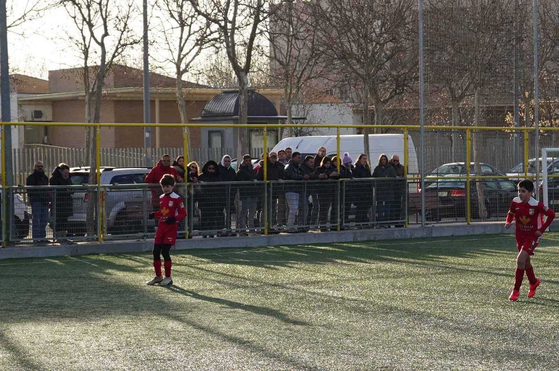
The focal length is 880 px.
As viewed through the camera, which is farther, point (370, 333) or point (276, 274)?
point (276, 274)

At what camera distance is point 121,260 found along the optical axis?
15180 millimetres

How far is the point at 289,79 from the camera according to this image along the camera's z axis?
33312mm

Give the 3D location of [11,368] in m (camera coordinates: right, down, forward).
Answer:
(-2.15, 1.47, 7.02)

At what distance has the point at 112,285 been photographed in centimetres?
1212

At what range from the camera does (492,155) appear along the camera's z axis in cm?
2130

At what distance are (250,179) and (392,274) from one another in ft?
17.7

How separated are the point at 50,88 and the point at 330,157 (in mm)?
35744

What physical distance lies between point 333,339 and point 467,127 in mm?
13291

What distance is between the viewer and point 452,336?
844 centimetres

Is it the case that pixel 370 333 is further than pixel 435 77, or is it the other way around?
pixel 435 77

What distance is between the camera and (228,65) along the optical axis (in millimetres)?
57938

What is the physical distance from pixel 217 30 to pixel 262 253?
8.44m

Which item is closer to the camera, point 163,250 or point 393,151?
point 163,250

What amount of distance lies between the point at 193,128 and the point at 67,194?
80.2 ft

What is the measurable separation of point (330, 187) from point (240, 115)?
4569 mm

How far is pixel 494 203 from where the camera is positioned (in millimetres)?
21109

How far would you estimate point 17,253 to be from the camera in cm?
1536

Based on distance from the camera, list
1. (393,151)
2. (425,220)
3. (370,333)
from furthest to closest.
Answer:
1. (393,151)
2. (425,220)
3. (370,333)

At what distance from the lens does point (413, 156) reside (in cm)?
2030

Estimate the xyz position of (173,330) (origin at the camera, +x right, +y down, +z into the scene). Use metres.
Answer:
(-1.06, 1.45, 8.73)

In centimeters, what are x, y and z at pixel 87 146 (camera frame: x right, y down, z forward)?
(-496, -101, 2267)

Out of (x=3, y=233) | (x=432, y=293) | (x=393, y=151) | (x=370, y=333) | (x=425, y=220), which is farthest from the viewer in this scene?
(x=393, y=151)
